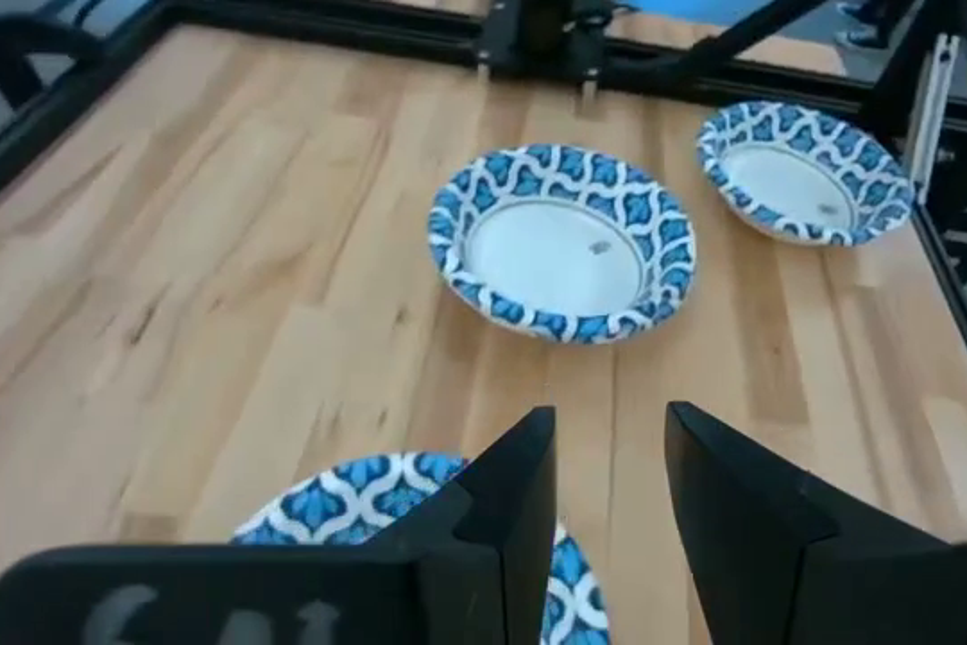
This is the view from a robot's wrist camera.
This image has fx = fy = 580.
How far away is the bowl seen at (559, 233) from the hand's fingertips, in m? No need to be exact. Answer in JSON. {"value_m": 0.35}
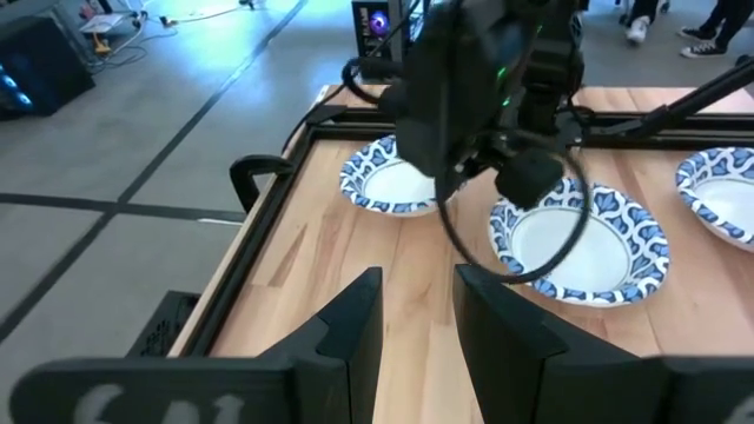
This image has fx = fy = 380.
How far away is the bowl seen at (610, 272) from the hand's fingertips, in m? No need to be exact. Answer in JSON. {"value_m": 0.39}
